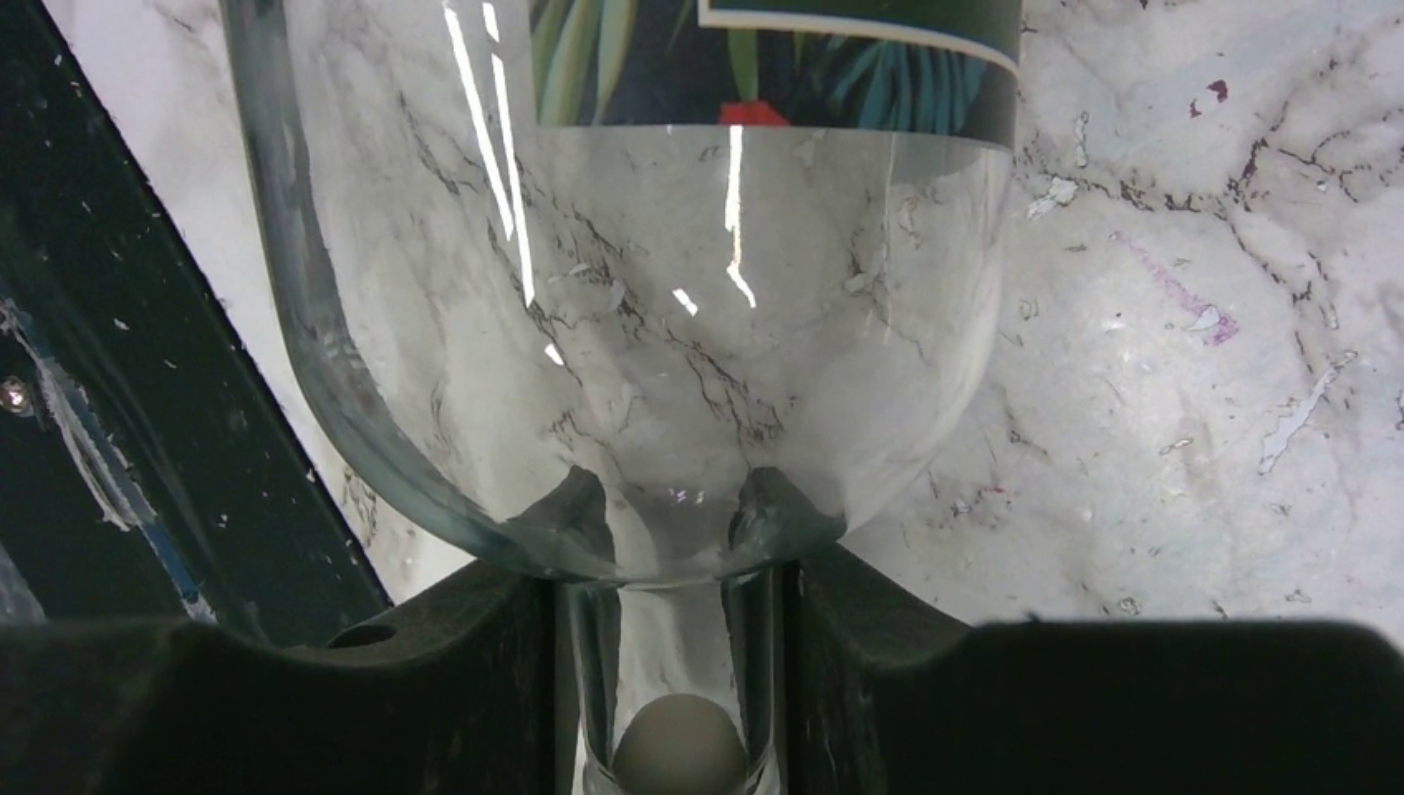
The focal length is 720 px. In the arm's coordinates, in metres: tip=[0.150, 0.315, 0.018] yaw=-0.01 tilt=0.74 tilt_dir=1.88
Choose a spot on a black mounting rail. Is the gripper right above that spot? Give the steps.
Black mounting rail: at (101, 416)
Spot straight below the gripper: (691, 482)
Gap right in the image ≈ -0.176 m
Gap up in the image ≈ 0.006 m
Image right, in the arm's axes = (cos(yaw), sin(yaw)) = (cos(-0.01), sin(-0.01)) = (1.000, -0.010)
Image up, in the arm's axes = (-sin(yaw), cos(yaw)) = (0.010, 1.000)
Move = gap right * image right + gap up * image up = -0.176 * (1.000, -0.010) + 0.006 * (0.010, 1.000) = (-0.176, 0.008) m
Target = tip + move = (0.150, 0.315) + (-0.176, 0.008) = (-0.026, 0.323) m
Distance to move = sqrt((-0.176)^2 + 0.008^2) = 0.176 m
Lined up (within 0.02 m)? 0.176 >= 0.02, so no
